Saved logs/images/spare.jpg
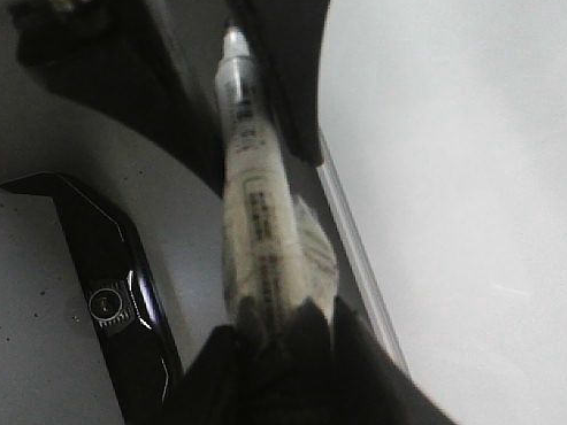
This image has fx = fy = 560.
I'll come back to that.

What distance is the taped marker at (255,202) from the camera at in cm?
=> About 13.1 cm.
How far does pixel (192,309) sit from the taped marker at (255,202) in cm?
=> About 94.9 cm.
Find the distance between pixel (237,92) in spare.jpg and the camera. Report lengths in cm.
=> About 14.9 cm.
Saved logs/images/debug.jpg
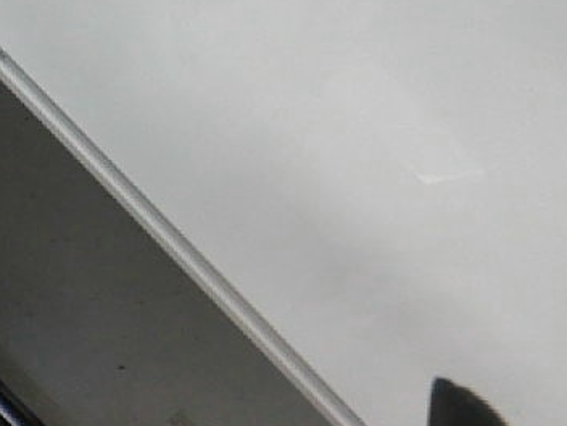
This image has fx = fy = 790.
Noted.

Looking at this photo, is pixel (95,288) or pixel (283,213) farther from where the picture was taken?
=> Pixel (95,288).
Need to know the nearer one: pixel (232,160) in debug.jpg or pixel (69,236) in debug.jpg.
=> Pixel (232,160) in debug.jpg.
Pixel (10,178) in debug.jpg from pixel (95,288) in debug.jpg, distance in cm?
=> About 19.8 cm.
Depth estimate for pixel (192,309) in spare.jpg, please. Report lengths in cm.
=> About 104.8 cm.
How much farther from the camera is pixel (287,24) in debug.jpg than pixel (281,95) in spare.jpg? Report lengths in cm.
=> 17.8 cm.
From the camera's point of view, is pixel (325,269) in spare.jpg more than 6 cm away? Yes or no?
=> Yes.
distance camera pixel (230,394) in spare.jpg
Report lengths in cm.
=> About 9.0 cm.
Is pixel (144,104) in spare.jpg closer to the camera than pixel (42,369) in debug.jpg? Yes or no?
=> Yes.
